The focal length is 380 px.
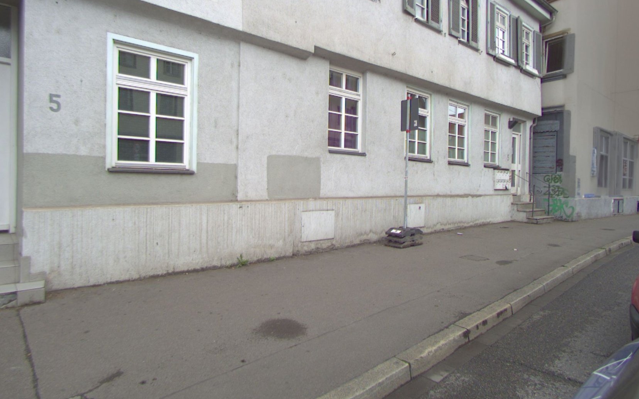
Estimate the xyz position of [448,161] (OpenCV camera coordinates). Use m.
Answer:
(3.40, -0.97, 10.32)

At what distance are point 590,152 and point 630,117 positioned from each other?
3056 mm

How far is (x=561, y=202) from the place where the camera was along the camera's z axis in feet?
46.4

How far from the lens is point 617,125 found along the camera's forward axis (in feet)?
50.6

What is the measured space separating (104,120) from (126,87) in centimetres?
55

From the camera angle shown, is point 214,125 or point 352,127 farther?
point 352,127

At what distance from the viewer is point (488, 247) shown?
7.97 meters

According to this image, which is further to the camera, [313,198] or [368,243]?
[368,243]

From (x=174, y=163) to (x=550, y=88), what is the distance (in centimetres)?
1411

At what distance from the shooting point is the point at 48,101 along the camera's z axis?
167 inches

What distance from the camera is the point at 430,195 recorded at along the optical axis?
9.60m

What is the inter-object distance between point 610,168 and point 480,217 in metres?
7.27

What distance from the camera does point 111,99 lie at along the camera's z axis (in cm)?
470

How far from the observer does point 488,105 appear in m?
11.8

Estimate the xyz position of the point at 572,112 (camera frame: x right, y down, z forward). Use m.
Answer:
(8.78, -2.92, 13.77)

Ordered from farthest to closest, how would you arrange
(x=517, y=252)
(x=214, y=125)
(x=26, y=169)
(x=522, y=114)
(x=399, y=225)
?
(x=522, y=114) > (x=399, y=225) > (x=517, y=252) > (x=214, y=125) > (x=26, y=169)

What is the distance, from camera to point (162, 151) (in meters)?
5.29

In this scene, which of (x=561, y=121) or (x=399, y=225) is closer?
(x=399, y=225)

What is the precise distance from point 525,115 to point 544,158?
211 centimetres

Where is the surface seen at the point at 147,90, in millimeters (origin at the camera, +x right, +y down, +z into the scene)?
(-2355, -1441, 5074)

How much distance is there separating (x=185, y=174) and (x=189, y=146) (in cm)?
44

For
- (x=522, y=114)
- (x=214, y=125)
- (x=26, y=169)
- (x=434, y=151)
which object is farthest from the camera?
(x=522, y=114)

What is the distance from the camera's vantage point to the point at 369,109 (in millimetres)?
8016
